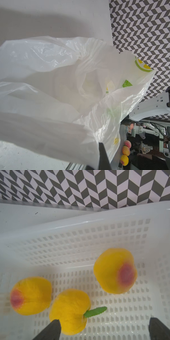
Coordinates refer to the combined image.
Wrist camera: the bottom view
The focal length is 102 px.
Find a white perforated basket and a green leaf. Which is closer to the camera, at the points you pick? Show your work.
White perforated basket: pixel (87, 223), depth ≈ 15.5 cm
Green leaf: pixel (95, 312), depth ≈ 19.4 cm
Compare the depths: 15.5 < 19.4
Closer: white perforated basket
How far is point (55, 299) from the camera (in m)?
0.18
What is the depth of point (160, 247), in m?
0.19
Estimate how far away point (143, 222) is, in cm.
15.7
